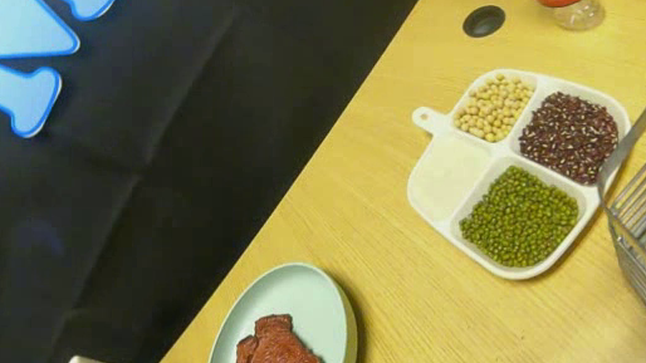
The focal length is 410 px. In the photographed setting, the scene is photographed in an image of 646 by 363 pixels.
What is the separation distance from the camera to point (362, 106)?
504 millimetres

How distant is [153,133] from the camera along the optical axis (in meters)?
0.504

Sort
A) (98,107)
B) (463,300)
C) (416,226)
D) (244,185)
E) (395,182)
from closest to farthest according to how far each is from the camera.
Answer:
1. (463,300)
2. (416,226)
3. (395,182)
4. (98,107)
5. (244,185)

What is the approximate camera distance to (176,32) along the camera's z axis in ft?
1.567

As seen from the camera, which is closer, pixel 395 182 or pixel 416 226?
pixel 416 226

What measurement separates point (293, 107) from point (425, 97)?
8.27 inches

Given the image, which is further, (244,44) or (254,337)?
(244,44)

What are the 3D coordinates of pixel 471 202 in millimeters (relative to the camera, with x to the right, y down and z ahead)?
(111, 13, 284)

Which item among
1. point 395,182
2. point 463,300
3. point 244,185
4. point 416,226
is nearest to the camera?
point 463,300

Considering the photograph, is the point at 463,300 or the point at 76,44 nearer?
the point at 463,300

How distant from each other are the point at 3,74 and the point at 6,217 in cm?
24.0

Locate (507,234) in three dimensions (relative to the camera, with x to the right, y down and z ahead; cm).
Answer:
(12.5, 3.2, 24.7)

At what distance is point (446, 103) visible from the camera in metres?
0.382

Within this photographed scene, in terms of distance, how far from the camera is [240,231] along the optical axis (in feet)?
1.924

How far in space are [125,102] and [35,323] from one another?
0.435 meters

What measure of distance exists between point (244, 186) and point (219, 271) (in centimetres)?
15.8

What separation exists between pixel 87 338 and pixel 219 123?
0.454 meters

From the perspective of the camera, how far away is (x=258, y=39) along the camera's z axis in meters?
0.516

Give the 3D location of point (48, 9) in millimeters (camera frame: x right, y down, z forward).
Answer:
(-332, -286, 407)

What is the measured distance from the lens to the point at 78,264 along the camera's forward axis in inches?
19.91

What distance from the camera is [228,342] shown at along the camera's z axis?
16.04 inches

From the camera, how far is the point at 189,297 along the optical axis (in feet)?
1.921

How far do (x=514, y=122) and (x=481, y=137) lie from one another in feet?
0.110
